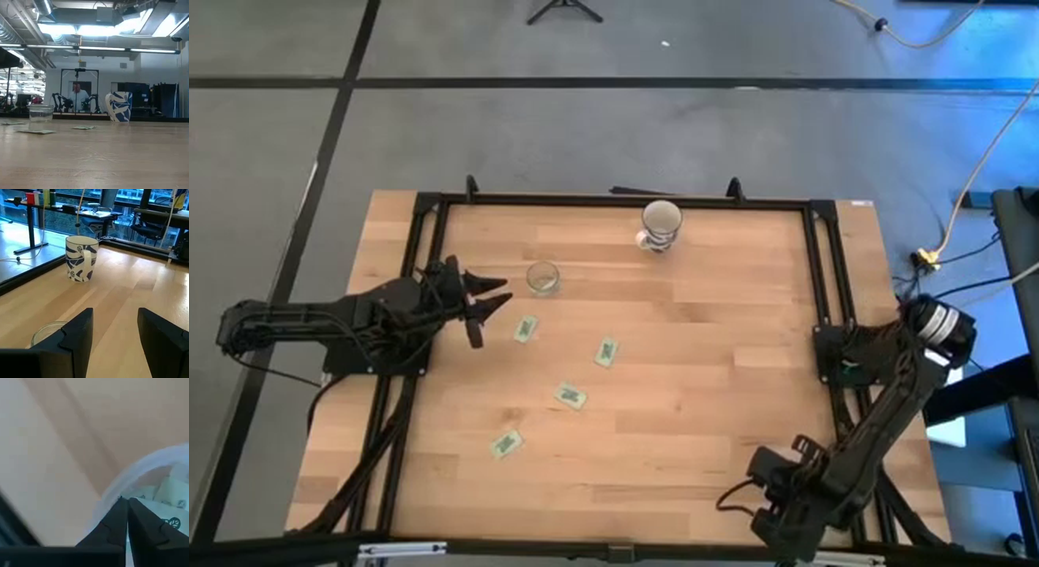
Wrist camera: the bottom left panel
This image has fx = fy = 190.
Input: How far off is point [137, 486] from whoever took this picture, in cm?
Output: ~13.3 cm.
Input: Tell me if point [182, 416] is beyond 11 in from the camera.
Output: No.
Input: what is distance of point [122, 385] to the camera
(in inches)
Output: ~4.8 in.
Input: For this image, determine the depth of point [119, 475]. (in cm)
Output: ~13.5 cm.
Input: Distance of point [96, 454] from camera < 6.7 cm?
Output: No.
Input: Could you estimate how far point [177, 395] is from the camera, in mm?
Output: ~117 mm.
